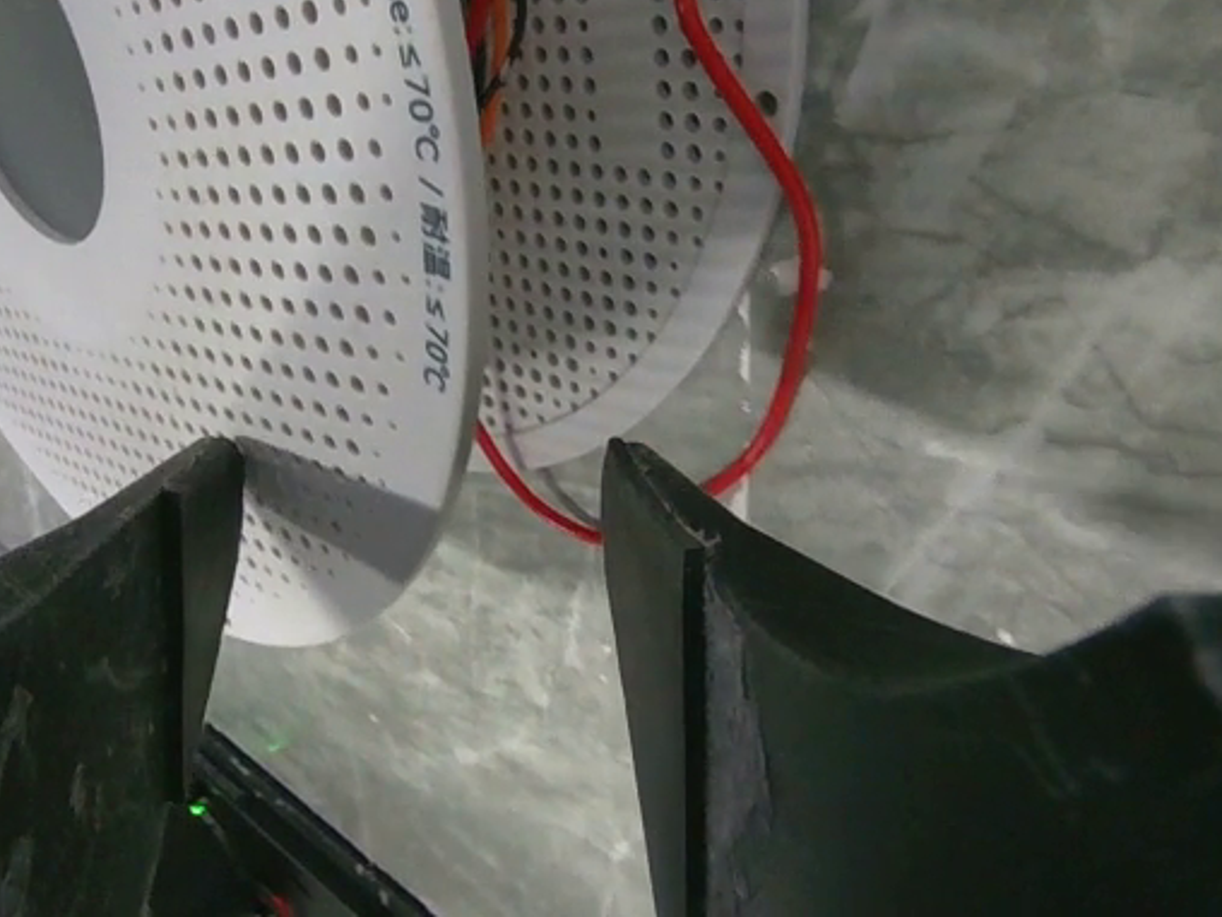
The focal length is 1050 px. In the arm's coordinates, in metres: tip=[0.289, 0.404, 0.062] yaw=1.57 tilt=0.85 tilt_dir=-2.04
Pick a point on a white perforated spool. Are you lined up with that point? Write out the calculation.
White perforated spool: at (253, 314)
Where the gripper would land, going straight down: (421, 465)
Offset right in the image ≈ -0.011 m
Offset up in the image ≈ 0.027 m
Image right, in the arm's axes = (cos(yaw), sin(yaw)) = (cos(1.57), sin(1.57)) = (0.001, 1.000)
Image up, in the arm's axes = (-sin(yaw), cos(yaw)) = (-1.000, 0.001)
Move = offset right × image right + offset up × image up = -0.011 × (0.001, 1.000) + 0.027 × (-1.000, 0.001) = (-0.027, -0.011) m
Target = tip + move = (0.289, 0.404) + (-0.027, -0.011) = (0.262, 0.393) m
Length of the move = √((-0.027)² + (-0.011)²) = 0.029 m
Lined up (within 0.02 m)? 0.029 ≥ 0.02, so no
